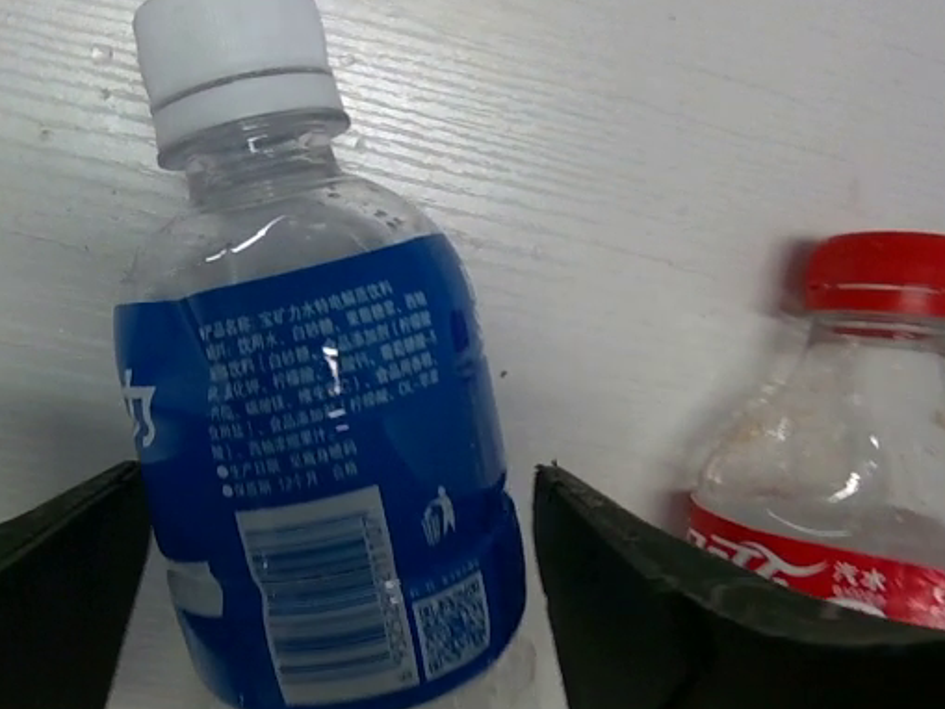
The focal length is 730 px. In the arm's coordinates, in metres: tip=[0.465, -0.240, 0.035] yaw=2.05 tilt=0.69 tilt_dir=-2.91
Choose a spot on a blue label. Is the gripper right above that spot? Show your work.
Blue label: pixel (310, 405)
Going straight down, the gripper lands at: (338, 480)
Error right in the picture ≈ -0.011 m
Error up in the picture ≈ 0.027 m
Picture right, in the arm's axes = (cos(yaw), sin(yaw)) = (cos(2.05), sin(2.05)) = (-0.461, 0.887)
Picture up, in the arm's axes = (-sin(yaw), cos(yaw)) = (-0.887, -0.461)
Move = error right × picture right + error up × picture up = -0.011 × (-0.461, 0.887) + 0.027 × (-0.887, -0.461) = (-0.019, -0.022) m
Goal = tip + move = (0.465, -0.240) + (-0.019, -0.022) = (0.446, -0.262) m
Distance to move = √((-0.019)² + (-0.022)²) = 0.029 m
Lined up (within 0.02 m)? 0.029 ≥ 0.02, so no
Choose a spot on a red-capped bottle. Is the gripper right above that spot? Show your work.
Red-capped bottle: pixel (834, 489)
Going straight down, the gripper lands at: (338, 480)
Error right in the picture ≈ 0.096 m
Error up in the picture ≈ 0.000 m
Picture right, in the arm's axes = (cos(yaw), sin(yaw)) = (cos(2.05), sin(2.05)) = (-0.461, 0.887)
Picture up, in the arm's axes = (-sin(yaw), cos(yaw)) = (-0.887, -0.461)
Move = error right × picture right + error up × picture up = 0.096 × (-0.461, 0.887) + 0.000 × (-0.887, -0.461) = (-0.044, 0.085) m
Goal = tip + move = (0.465, -0.240) + (-0.044, 0.085) = (0.421, -0.155) m
Distance to move = √((-0.044)² + 0.085²) = 0.096 m
Lined up (within 0.02 m)? 0.096 ≥ 0.02, so no
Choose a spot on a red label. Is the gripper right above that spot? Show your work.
Red label: pixel (884, 587)
Going straight down, the gripper lands at: (338, 480)
Error right in the picture ≈ 0.097 m
Error up in the picture ≈ -0.015 m
Picture right, in the arm's axes = (cos(yaw), sin(yaw)) = (cos(2.05), sin(2.05)) = (-0.461, 0.887)
Picture up, in the arm's axes = (-sin(yaw), cos(yaw)) = (-0.887, -0.461)
Move = error right × picture right + error up × picture up = 0.097 × (-0.461, 0.887) + (-0.015) × (-0.887, -0.461) = (-0.031, 0.093) m
Goal = tip + move = (0.465, -0.240) + (-0.031, 0.093) = (0.434, -0.147) m
Distance to move = √((-0.031)² + 0.093²) = 0.098 m
Lined up (within 0.02 m)? 0.098 ≥ 0.02, so no
